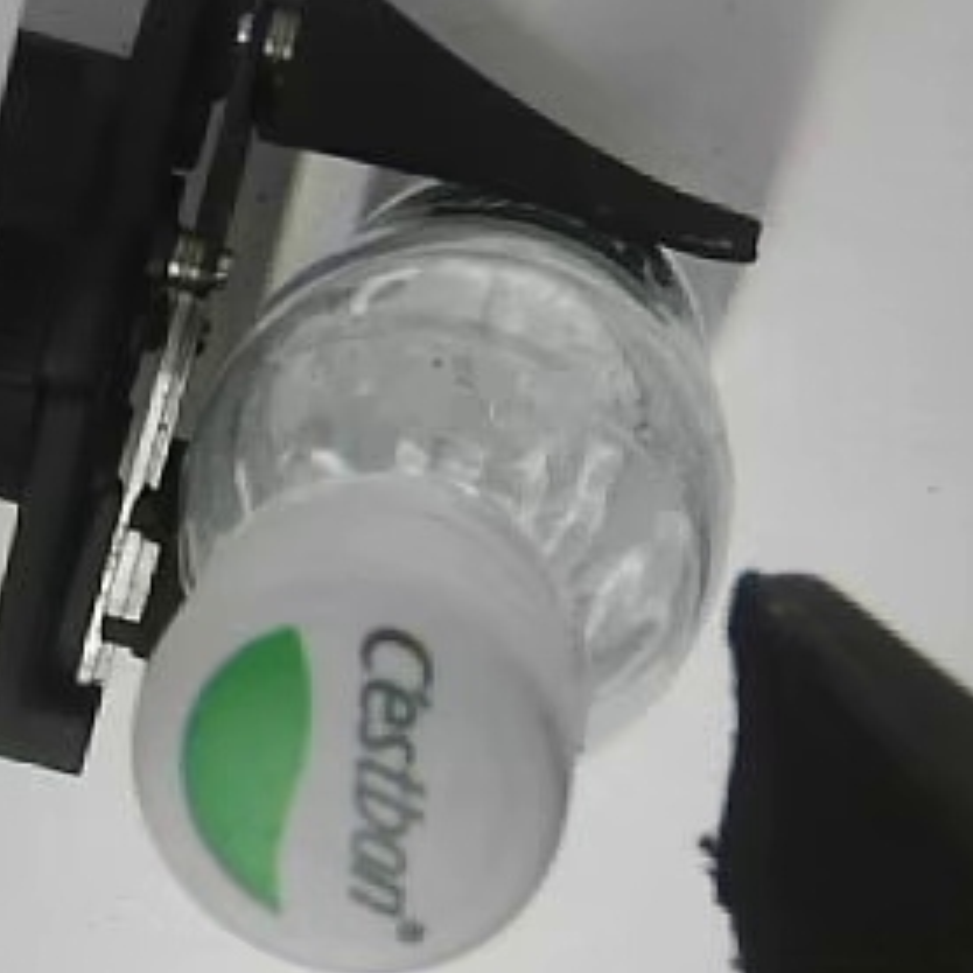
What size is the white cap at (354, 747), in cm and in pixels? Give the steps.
True size ≈ 3.7 cm
Opposite edges: (310, 964), (410, 477)
Size in pixels = √((410 - 310)² + (964 - 477)²) = 497 px
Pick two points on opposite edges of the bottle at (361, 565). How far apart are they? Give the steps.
True size ≈ 5.4 cm
Opposite edges: (184, 504), (670, 672)
Size in pixels = √((670 - 184)² + (672 - 504)²) = 514 px
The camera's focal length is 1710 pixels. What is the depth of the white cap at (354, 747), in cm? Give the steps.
Distance from the camera = focal length · true size / size in pixels = 1710 · 3.7 / 497 = 12.7 cm
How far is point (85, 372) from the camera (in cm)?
22.7
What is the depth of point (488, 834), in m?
0.124
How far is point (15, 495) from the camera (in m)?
0.248
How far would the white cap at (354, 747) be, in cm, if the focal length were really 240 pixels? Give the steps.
Distance from the camera = focal length · true size / size in pixels = 240 · 3.7 / 497 = 1.8 cm
